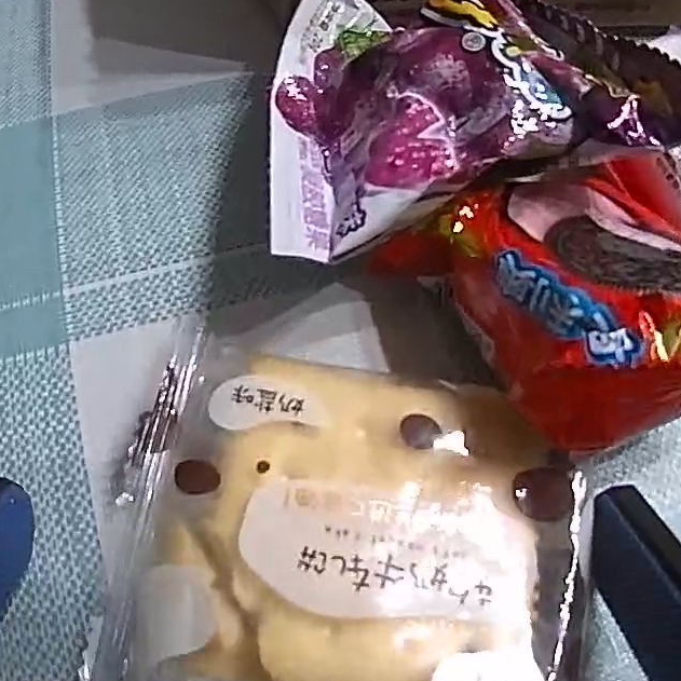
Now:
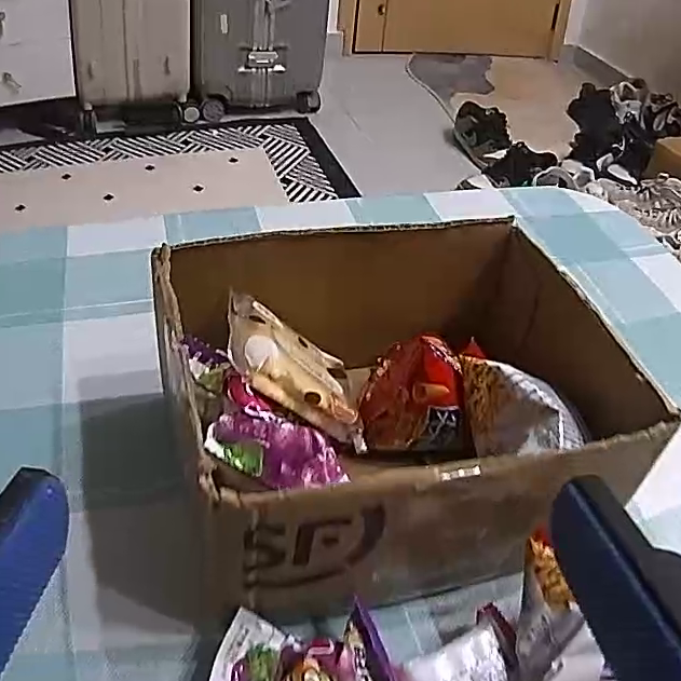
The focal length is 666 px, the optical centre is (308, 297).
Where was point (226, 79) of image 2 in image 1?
out of view
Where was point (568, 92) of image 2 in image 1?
out of view
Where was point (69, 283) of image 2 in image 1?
out of view
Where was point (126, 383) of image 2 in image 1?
out of view
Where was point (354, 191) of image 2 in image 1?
out of view
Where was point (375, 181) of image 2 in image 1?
out of view
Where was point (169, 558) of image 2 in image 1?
out of view
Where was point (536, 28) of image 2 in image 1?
out of view
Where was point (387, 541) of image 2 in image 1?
out of view
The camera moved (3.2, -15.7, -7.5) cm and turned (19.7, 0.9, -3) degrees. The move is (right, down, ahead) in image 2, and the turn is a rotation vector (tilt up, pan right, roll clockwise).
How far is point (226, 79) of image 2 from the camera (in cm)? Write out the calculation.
Match in image 1: out of view, so can't triangulate
Depth ≈ 171.4 cm
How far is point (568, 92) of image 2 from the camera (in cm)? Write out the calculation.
Match in image 1: out of view, so can't triangulate
Depth ≈ 216.5 cm
